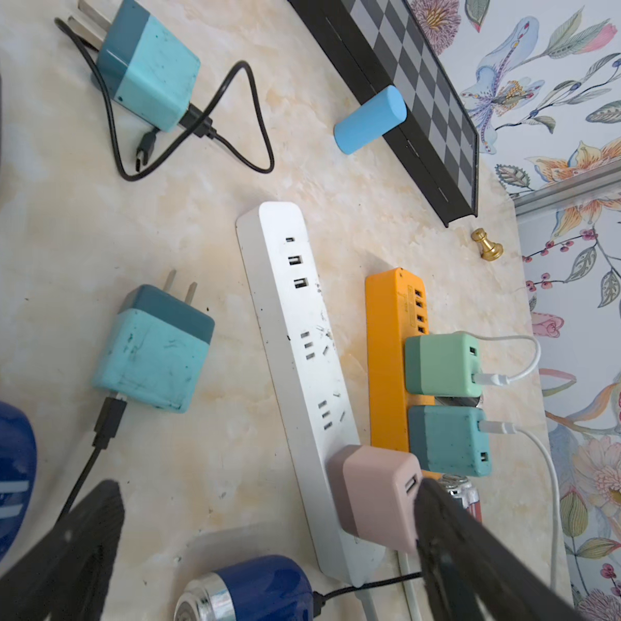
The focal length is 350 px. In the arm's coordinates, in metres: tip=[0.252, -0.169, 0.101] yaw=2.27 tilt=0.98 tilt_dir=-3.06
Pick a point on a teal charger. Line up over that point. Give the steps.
Teal charger: at (152, 363)
Going straight down, the gripper lands at: (141, 463)
Offset right in the picture ≈ -0.010 m (measured parallel to the ground, though from here the point appears right of the landing spot)
Offset up in the picture ≈ 0.041 m
Picture right, in the arm's axes = (cos(yaw), sin(yaw)) = (cos(2.27), sin(2.27)) = (-0.644, 0.765)
Picture up, in the arm's axes = (-sin(yaw), cos(yaw)) = (-0.765, -0.644)
Move = offset right · picture right + offset up · picture up = -0.010 · (-0.644, 0.765) + 0.041 · (-0.765, -0.644) = (-0.025, -0.034) m
Goal = tip + move = (0.252, -0.169) + (-0.025, -0.034) = (0.227, -0.203) m
Length of the move = √((-0.025)² + (-0.034)²) = 0.042 m
Lined up before the move (within 0.02 m)? 0.042 ≥ 0.02, so no
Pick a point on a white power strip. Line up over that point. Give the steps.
White power strip: at (304, 360)
Going straight down, the gripper lands at: (141, 463)
Offset right in the picture ≈ 0.083 m
Offset up in the picture ≈ 0.049 m
Picture right, in the arm's axes = (cos(yaw), sin(yaw)) = (cos(2.27), sin(2.27)) = (-0.644, 0.765)
Picture up, in the arm's axes = (-sin(yaw), cos(yaw)) = (-0.765, -0.644)
Move = offset right · picture right + offset up · picture up = 0.083 · (-0.644, 0.765) + 0.049 · (-0.765, -0.644) = (-0.091, 0.032) m
Goal = tip + move = (0.252, -0.169) + (-0.091, 0.032) = (0.161, -0.137) m
Length of the move = √((-0.091)² + 0.032²) = 0.096 m
Lined up before the move (within 0.02 m)? 0.096 ≥ 0.02, so no
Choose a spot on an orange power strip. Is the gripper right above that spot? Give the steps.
Orange power strip: at (394, 290)
Going straight down, the gripper lands at: (141, 463)
Offset right in the picture ≈ 0.188 m
Offset up in the picture ≈ 0.111 m
Picture right, in the arm's axes = (cos(yaw), sin(yaw)) = (cos(2.27), sin(2.27)) = (-0.644, 0.765)
Picture up, in the arm's axes = (-sin(yaw), cos(yaw)) = (-0.765, -0.644)
Move = offset right · picture right + offset up · picture up = 0.188 · (-0.644, 0.765) + 0.111 · (-0.765, -0.644) = (-0.206, 0.072) m
Goal = tip + move = (0.252, -0.169) + (-0.206, 0.072) = (0.046, -0.097) m
Length of the move = √((-0.206)² + 0.072²) = 0.218 m
Lined up (within 0.02 m)? 0.218 ≥ 0.02, so no
